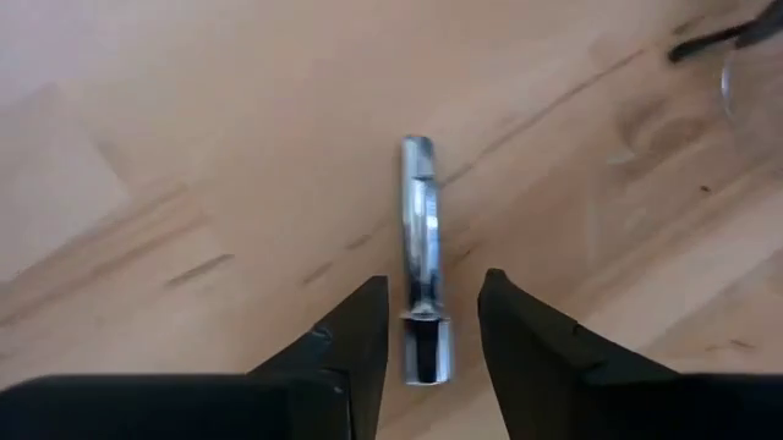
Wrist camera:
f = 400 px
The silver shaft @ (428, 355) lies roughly 2 cm from the fingertips.
